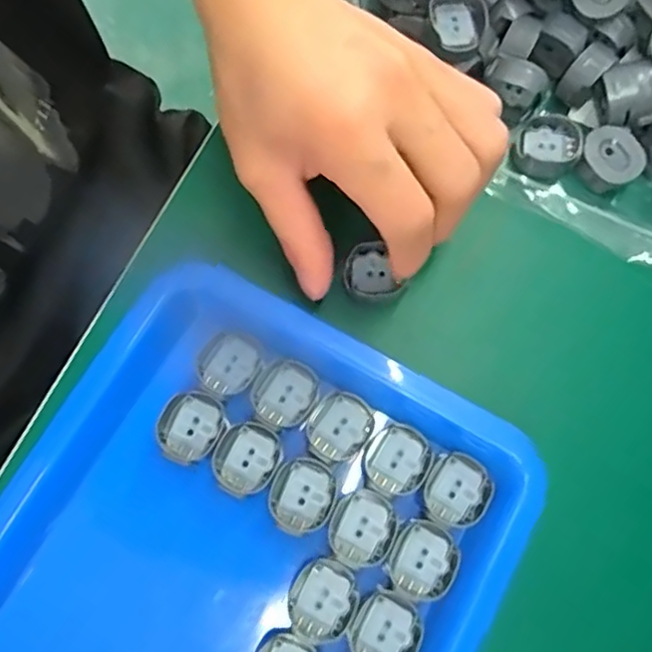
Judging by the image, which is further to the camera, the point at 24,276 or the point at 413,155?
the point at 24,276

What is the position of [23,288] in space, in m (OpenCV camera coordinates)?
(-0.169, -0.021, 0.348)

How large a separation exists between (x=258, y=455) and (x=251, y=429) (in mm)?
11

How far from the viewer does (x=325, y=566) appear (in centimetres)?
23.9

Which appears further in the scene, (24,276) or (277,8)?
(24,276)

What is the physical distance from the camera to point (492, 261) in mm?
307

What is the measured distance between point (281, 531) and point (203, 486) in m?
0.036

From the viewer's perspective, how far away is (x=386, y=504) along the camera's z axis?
245 mm

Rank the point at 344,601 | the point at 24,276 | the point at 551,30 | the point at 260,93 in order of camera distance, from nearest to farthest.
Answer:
the point at 260,93, the point at 344,601, the point at 551,30, the point at 24,276

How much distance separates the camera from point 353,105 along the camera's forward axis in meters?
0.206

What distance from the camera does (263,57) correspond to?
0.697ft

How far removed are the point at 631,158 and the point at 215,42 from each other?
0.618 feet

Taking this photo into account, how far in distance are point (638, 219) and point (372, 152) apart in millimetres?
152

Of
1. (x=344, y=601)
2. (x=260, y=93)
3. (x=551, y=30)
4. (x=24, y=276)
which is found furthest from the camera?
(x=24, y=276)

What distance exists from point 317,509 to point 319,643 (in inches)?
1.87

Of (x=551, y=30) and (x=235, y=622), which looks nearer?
(x=235, y=622)

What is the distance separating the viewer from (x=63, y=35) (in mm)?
304

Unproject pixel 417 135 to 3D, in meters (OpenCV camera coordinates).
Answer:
(0.032, -0.066, 0.216)

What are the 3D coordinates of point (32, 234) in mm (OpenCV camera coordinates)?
(-155, -48, 329)

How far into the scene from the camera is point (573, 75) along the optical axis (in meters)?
0.292

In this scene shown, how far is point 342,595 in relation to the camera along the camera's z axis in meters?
0.236

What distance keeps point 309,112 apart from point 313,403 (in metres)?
0.113

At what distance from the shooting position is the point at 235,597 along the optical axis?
0.242 m
